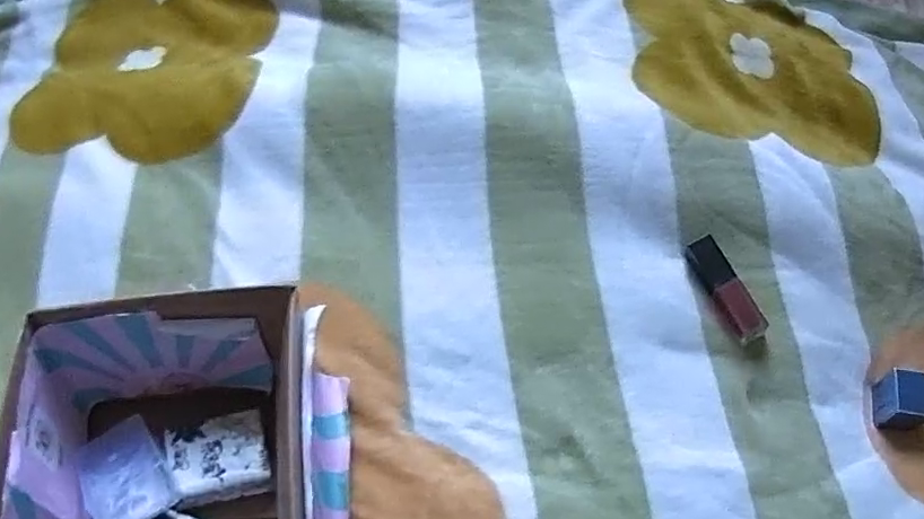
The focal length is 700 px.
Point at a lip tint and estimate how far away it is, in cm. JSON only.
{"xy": [712, 269], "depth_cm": 49.7}
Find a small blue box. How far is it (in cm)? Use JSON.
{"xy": [906, 390], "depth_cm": 47.1}
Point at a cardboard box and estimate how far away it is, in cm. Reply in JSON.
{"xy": [166, 360], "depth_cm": 36.2}
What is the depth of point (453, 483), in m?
0.410
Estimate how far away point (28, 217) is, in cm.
40.4
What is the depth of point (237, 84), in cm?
48.7
